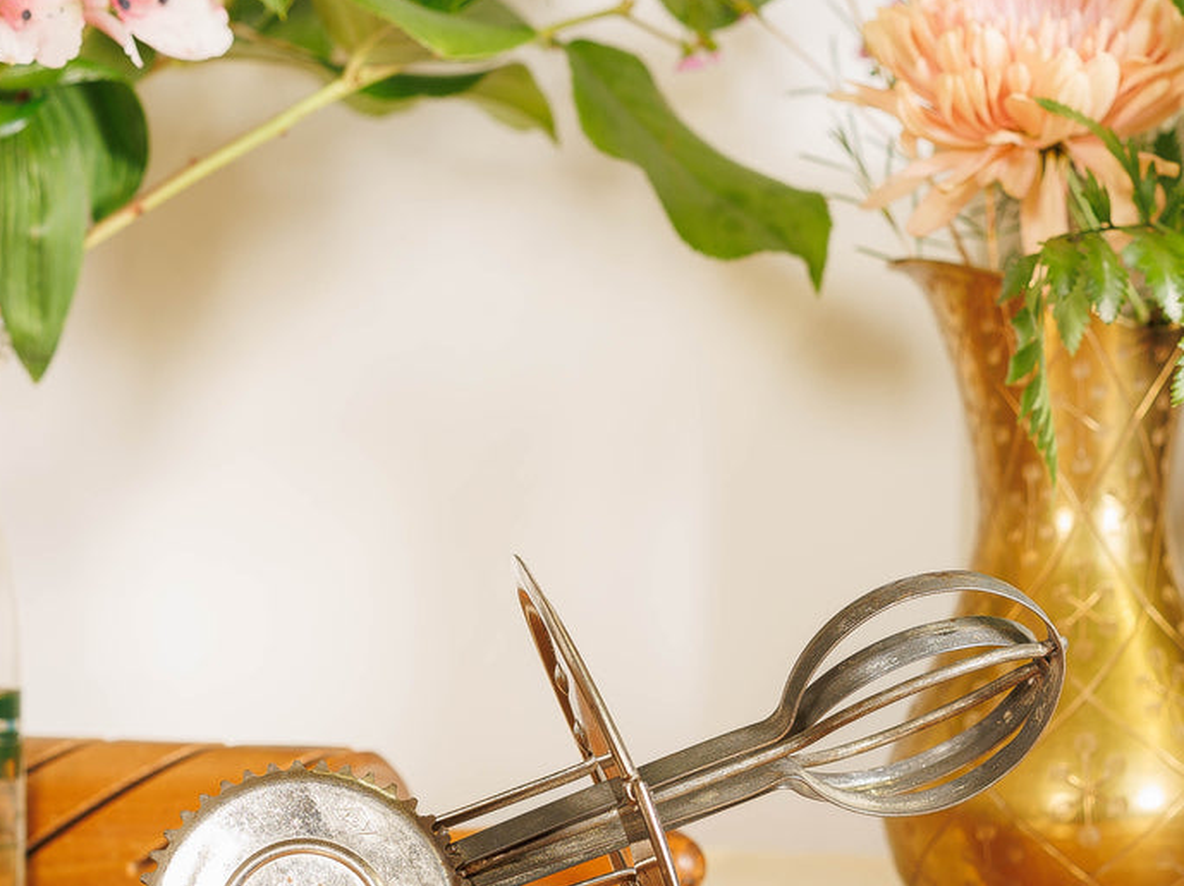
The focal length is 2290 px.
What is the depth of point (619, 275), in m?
0.793
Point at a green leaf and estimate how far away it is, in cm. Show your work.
Location: (35, 227)
Endpoints: (35, 378), (48, 100)
Apparent span = sqrt((48 - 35)^2 + (378 - 100)^2) = 278 px
Real span ≈ 7.9 cm
Distance = focal length * real span / apparent span = 2290 * 7.9 / 278 = 65.1 cm
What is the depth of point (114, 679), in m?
0.783
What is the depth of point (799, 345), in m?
0.798
